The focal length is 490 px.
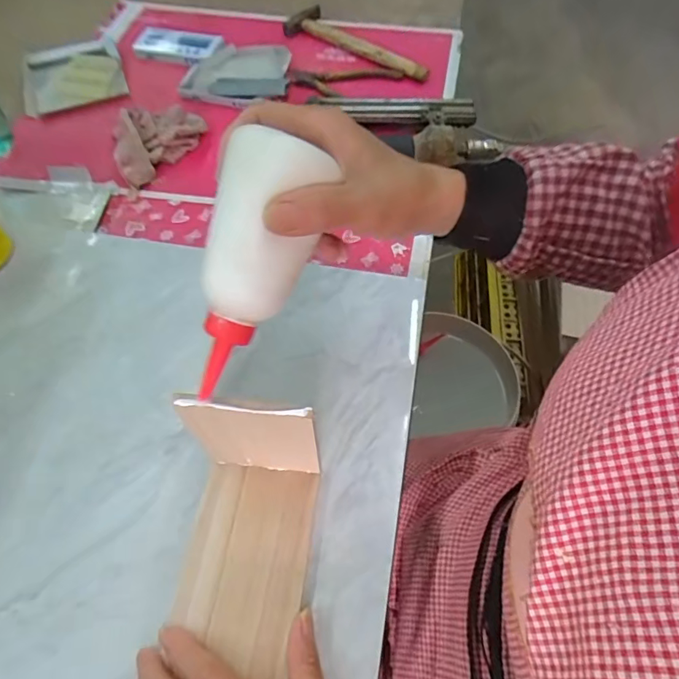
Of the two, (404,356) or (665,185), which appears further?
(404,356)

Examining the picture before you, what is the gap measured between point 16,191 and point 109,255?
0.192m

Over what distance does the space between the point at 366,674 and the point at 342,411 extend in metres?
0.186

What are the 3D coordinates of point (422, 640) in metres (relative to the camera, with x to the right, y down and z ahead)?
(0.063, 0.230, 0.377)

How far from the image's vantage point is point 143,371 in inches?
17.32

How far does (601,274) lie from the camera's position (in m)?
0.347

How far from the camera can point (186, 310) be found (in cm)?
47.9

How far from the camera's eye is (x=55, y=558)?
0.362m

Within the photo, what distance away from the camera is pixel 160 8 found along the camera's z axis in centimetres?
82.7

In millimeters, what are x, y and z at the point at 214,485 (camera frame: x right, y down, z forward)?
(-98, 114, 386)

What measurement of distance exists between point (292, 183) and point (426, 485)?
33.1 cm

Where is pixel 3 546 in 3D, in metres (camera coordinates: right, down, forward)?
(-0.247, 0.153, 0.364)

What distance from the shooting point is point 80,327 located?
0.468 m

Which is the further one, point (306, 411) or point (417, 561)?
point (417, 561)

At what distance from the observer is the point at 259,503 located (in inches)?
14.84

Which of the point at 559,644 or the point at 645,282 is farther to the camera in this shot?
the point at 645,282

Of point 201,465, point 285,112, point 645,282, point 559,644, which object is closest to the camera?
point 559,644

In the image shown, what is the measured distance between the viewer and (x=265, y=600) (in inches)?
13.44

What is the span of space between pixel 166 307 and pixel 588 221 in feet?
1.221

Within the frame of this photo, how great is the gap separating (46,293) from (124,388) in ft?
0.476

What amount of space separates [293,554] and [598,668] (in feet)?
0.769

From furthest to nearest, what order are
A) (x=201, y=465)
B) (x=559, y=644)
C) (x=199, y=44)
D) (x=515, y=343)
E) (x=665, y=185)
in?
(x=515, y=343), (x=199, y=44), (x=201, y=465), (x=665, y=185), (x=559, y=644)

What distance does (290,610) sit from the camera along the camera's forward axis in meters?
0.338
